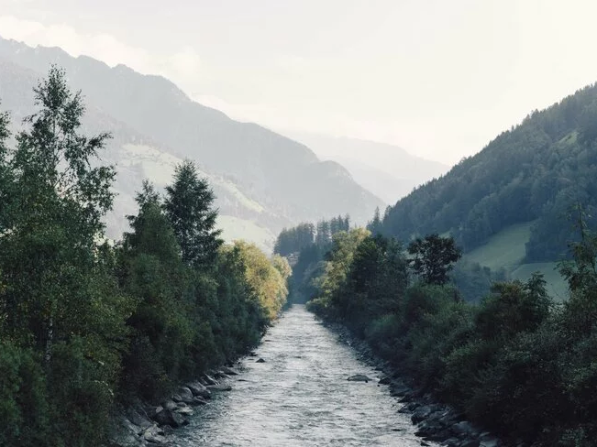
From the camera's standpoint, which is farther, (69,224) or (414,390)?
(414,390)

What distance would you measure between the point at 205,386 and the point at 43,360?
3329cm

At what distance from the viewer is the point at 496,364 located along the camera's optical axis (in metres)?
40.5

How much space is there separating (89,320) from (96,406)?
4683 millimetres

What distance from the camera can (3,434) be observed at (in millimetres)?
22055

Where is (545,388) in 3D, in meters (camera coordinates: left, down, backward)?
(-13.92, 9.35, -32.37)

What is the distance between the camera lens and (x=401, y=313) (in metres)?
78.1

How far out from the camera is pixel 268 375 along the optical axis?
7241 centimetres

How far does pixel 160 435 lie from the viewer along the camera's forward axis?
134 feet

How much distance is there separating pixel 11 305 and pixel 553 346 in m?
30.1

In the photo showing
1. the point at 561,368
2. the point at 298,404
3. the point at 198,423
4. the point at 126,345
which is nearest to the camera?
the point at 561,368

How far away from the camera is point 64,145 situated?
3933 cm

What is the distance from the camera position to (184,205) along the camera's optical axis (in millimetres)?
79800

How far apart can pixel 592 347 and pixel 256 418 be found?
28519mm

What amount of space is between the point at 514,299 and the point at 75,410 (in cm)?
3282

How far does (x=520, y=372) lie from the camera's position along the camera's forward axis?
115ft

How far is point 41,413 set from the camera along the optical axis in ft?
83.4

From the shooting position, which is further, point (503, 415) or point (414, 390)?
point (414, 390)

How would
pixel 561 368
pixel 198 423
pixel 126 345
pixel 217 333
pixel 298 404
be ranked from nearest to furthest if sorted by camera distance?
pixel 561 368, pixel 126 345, pixel 198 423, pixel 298 404, pixel 217 333

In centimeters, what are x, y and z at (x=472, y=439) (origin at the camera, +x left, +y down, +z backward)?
(-1157, 1434, -3804)

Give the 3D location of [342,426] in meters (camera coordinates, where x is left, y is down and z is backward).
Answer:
(-3.54, 16.35, -46.00)

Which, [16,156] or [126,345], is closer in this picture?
[16,156]

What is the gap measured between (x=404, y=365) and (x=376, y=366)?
1238 centimetres
